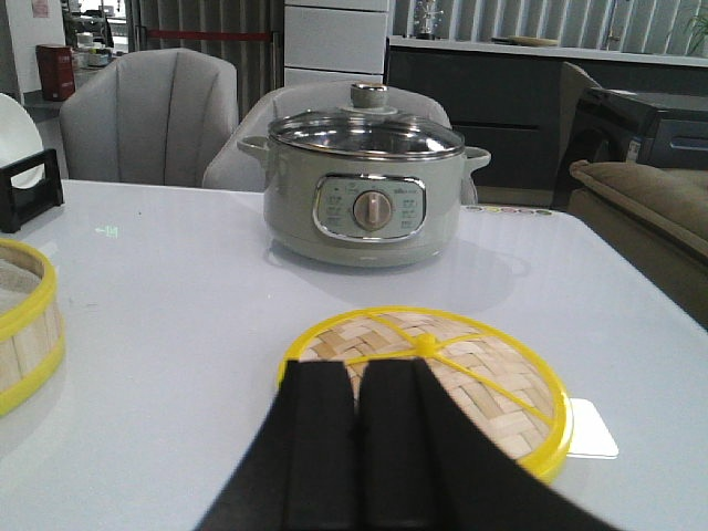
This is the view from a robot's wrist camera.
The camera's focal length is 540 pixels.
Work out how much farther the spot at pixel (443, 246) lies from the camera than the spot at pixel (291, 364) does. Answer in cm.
52.6 centimetres
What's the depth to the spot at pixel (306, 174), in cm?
58.1 centimetres
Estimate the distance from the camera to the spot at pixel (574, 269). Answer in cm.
68.4 centimetres
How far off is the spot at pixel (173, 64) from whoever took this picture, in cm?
151.3 centimetres
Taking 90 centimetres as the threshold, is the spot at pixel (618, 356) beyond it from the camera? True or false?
false
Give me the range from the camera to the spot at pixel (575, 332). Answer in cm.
53.9 centimetres
